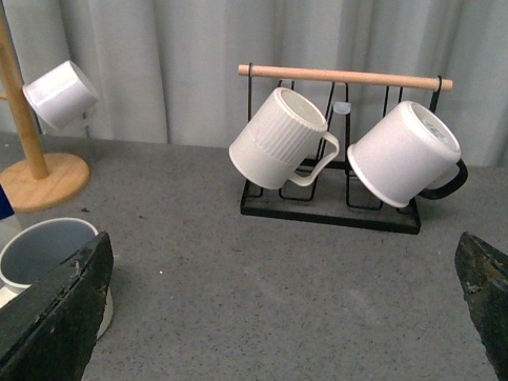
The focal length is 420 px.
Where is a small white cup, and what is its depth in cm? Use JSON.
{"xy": [62, 94], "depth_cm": 52.3}
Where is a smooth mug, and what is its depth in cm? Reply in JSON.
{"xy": [410, 148], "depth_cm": 43.1}
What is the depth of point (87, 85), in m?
0.550
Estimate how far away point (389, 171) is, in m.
0.449
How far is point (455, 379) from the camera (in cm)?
35.7
